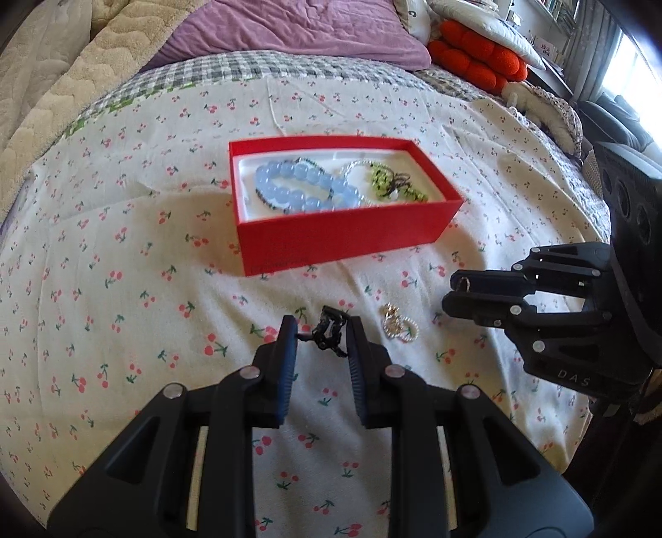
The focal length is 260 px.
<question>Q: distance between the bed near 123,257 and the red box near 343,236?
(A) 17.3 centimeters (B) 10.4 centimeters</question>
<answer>A</answer>
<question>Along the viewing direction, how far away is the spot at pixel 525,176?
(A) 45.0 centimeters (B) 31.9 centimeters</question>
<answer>B</answer>
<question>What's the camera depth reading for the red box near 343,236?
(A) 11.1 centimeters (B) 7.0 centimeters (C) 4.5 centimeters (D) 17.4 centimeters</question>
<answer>D</answer>
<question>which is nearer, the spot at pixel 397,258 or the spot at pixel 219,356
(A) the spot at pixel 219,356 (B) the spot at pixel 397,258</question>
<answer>A</answer>
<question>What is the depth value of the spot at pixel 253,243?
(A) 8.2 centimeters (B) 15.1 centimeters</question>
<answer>B</answer>
